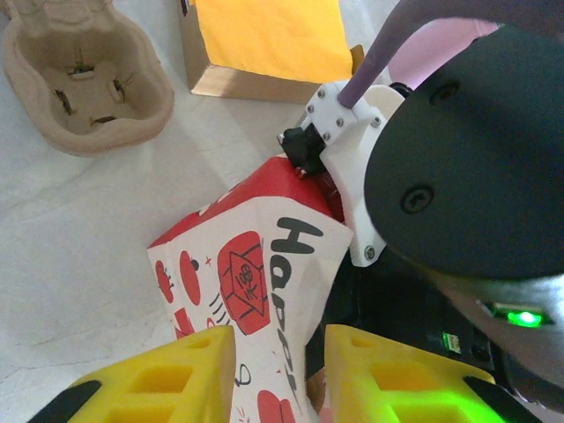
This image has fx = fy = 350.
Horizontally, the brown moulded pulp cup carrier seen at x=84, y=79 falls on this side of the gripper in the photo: left
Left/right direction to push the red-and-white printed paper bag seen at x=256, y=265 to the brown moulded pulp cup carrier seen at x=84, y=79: left.
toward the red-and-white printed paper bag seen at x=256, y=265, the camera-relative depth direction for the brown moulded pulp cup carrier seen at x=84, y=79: closer
